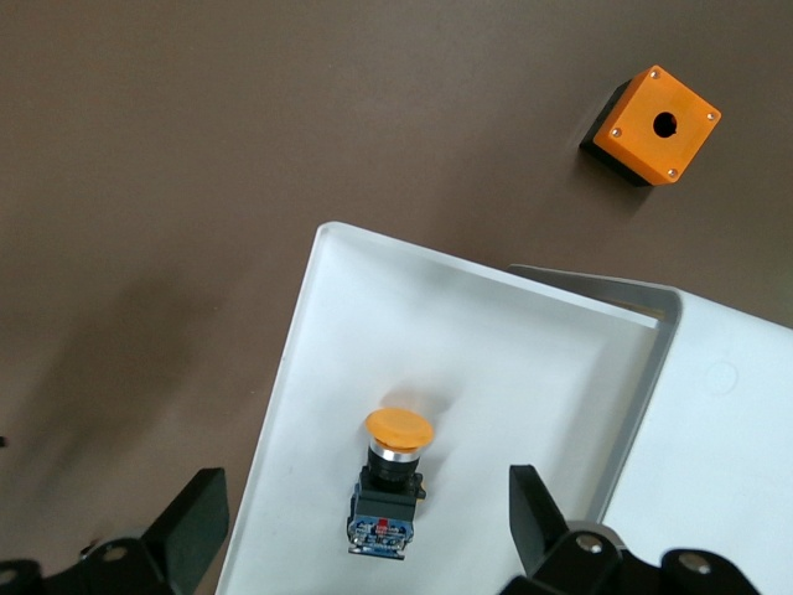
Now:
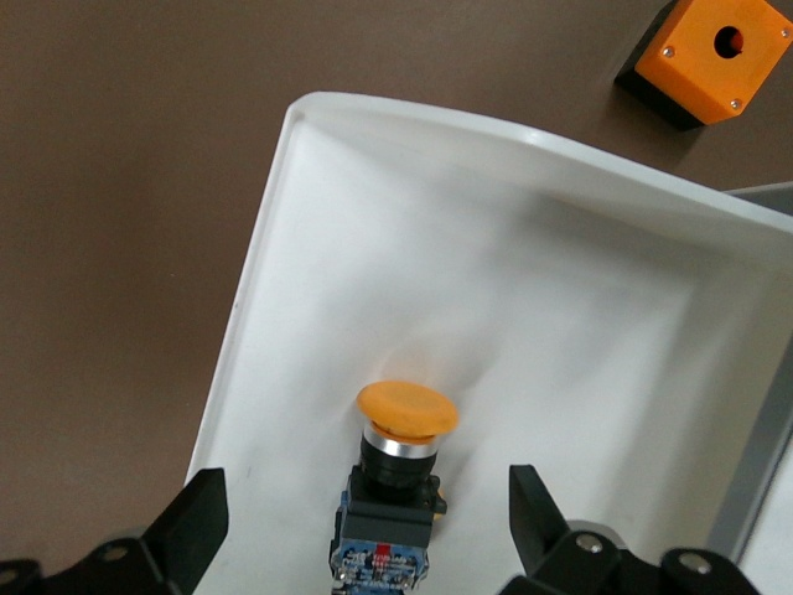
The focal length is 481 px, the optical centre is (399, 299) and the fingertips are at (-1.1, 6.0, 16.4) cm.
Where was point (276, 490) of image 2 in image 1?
[309, 483]
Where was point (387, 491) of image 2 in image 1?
[385, 483]
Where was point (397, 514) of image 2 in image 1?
[392, 499]
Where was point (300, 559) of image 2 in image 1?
[327, 530]
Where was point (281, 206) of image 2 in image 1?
[314, 289]
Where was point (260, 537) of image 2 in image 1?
[299, 515]
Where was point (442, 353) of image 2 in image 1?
[425, 390]
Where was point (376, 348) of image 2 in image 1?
[378, 387]
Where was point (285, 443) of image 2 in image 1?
[316, 450]
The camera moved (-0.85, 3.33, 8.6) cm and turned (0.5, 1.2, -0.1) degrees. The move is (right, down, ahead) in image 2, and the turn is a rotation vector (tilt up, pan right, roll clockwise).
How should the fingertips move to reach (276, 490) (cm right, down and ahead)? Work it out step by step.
In image 1: (309, 483)
Lens distortion: small
Corrected for the turn = (309, 483) rotated by (-0.5, -1.2, 0.1) degrees = (298, 488)
Parallax in x = 298 − 276 = 22 px
Pixels from centre = 298 − 399 = -101 px
Depth = (focal length × move right − pixels from centre × move ahead) ÷ parallax = (481 × (-0.85) − (-101) × 8.6) ÷ 22 = (-408.85 − (-868.6)) ÷ 22 = 459.75 ÷ 22 = 20.9 cm
Right of the camera = (x − centre x) × depth ÷ focal length = (276 − 399) × 20.9 ÷ 481 = -5.3 cm
Down from the camera = (y − centre y) × depth ÷ focal length = (490 − 299) × 20.9 ÷ 481 = 8.3 cm
Offset = (right, down, depth) − fingertips = (-5.3, 8.3, 20.9) − (-1.1, 6.0, 16.4) = (-4.2, 2.3, 4.5) cm
Between the fingers? no
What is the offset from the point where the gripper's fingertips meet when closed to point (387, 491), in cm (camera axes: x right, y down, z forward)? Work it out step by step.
In image 1: (385, 483)
Lens distortion: small
Corrected for the turn = (385, 483) rotated by (-0.5, -1.2, 0.1) degrees = (375, 488)
Parallax in x = 375 − 387 = -12 px
Pixels from centre = 375 − 399 = -24 px
Depth = (focal length × move right − pixels from centre × move ahead) ÷ parallax = (481 × (-0.85) − (-24) × 8.6) ÷ (-12) = (-408.85 − (-206.4)) ÷ (-12) = -202.45 ÷ (-12) = 16.9 cm
Right of the camera = (x − centre x) × depth ÷ focal length = (387 − 399) × 16.9 ÷ 481 = -0.4 cm
Down from the camera = (y − centre y) × depth ÷ focal length = (491 − 299) × 16.9 ÷ 481 = 6.7 cm
Offset = (right, down, depth) − fingertips = (-0.4, 6.7, 16.9) − (-1.1, 6.0, 16.4) = (0.7, 0.7, 0.5) cm
Between the fingers? yes
